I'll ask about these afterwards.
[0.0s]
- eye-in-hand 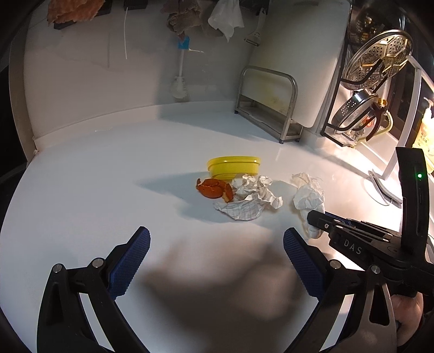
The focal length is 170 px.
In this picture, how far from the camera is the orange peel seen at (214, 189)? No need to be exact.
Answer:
0.21 m
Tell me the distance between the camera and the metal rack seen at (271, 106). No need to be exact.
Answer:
0.38 m
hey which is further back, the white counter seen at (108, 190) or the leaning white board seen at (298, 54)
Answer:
The leaning white board
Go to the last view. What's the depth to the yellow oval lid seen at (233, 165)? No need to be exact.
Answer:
0.20 m
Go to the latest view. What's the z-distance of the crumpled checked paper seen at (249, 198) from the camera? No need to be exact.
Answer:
0.18 m
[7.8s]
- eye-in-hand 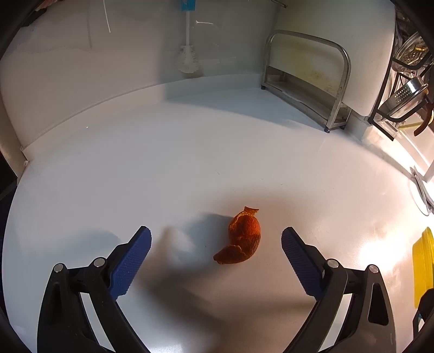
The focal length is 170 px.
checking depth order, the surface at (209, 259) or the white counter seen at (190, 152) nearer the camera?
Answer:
The surface at (209, 259)
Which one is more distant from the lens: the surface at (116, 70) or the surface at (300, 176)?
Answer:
The surface at (116, 70)
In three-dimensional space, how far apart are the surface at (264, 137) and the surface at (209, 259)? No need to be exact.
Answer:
0.18 m
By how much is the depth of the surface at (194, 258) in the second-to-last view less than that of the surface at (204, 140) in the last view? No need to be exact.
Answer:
0.06 m
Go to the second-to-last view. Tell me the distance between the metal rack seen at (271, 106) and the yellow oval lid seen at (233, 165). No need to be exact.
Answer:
0.28 m
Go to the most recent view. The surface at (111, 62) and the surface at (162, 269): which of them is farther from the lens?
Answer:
The surface at (111, 62)
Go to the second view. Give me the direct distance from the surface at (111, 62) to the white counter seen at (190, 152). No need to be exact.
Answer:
0.25 m
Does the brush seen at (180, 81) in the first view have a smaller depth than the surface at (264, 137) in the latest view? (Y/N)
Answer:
N
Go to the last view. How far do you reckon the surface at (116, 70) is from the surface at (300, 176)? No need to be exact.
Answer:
0.37 m
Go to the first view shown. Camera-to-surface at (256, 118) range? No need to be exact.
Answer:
0.43 m
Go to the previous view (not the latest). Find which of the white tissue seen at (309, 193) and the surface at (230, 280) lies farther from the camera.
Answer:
The white tissue seen at (309, 193)
